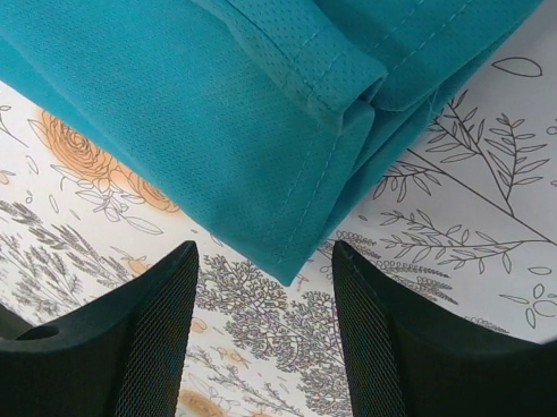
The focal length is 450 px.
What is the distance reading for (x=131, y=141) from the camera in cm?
15.0

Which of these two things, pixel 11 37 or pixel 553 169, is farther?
pixel 11 37

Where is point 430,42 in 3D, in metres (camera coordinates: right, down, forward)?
(0.036, -0.039, 0.104)

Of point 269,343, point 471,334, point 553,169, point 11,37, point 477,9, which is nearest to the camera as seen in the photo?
point 471,334

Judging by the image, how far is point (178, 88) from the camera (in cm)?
13.8

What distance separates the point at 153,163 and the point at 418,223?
0.093m

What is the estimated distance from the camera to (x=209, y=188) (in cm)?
14.9

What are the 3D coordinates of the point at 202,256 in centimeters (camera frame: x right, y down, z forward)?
(-3.6, 2.3, 21.2)

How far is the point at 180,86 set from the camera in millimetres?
138

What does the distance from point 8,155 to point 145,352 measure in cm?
18.4

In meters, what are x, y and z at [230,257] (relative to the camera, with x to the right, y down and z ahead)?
(-0.022, 0.022, 0.204)

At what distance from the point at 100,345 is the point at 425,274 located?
0.422 ft

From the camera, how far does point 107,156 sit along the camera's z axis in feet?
0.633

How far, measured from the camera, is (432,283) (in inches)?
6.61

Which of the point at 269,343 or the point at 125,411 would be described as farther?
the point at 269,343

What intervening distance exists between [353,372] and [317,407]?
6.51 inches

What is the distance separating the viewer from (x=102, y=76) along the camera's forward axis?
5.68 inches

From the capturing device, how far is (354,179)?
0.456 feet

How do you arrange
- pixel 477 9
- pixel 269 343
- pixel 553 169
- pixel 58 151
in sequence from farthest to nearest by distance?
pixel 269 343
pixel 58 151
pixel 553 169
pixel 477 9

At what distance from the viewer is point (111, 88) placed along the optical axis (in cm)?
14.5

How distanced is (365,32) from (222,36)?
0.041 metres

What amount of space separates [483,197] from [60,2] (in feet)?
0.479
